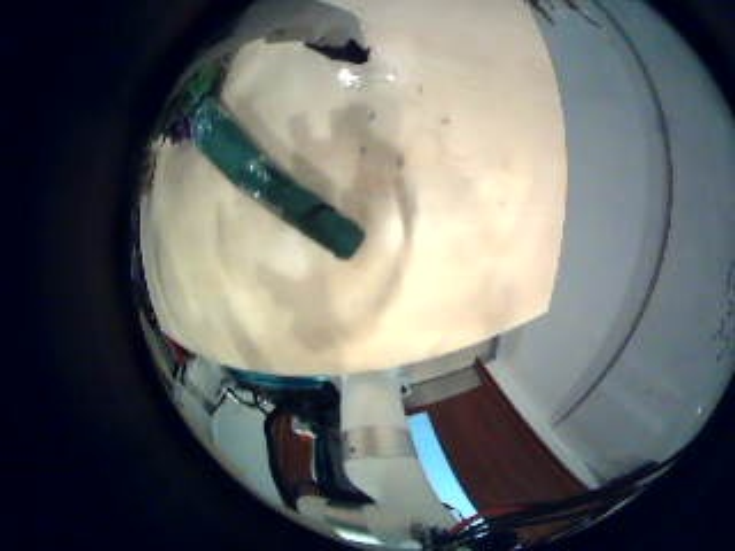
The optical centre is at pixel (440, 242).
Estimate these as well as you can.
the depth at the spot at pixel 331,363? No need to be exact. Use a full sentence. In this image, the depth of the spot at pixel 331,363 is roughly 7 inches.
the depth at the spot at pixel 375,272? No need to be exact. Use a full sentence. In this image, the depth of the spot at pixel 375,272 is roughly 7 inches.
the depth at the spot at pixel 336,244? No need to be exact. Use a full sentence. In this image, the depth of the spot at pixel 336,244 is roughly 5 inches.
